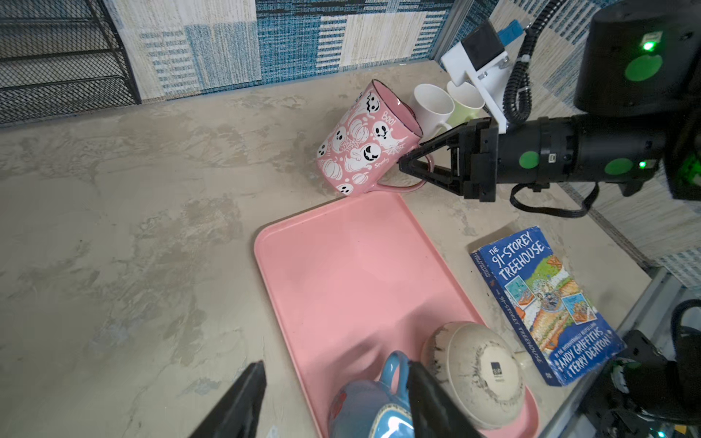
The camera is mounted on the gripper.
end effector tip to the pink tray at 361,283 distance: 11.0 inches
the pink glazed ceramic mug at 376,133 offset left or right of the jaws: right 1.9 inches
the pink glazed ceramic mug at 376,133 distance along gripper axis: 8.7 inches
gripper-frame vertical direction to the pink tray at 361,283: down
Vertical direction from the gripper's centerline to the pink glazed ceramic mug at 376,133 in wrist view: up
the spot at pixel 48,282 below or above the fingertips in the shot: above
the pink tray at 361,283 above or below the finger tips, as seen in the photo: above
